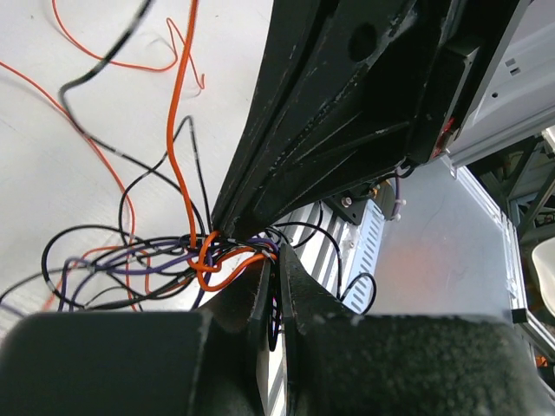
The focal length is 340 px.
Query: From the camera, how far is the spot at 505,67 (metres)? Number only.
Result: 0.550
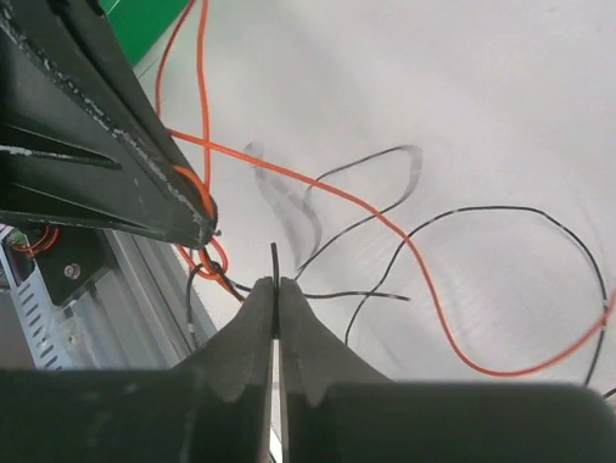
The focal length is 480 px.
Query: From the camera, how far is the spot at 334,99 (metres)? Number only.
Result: 0.354
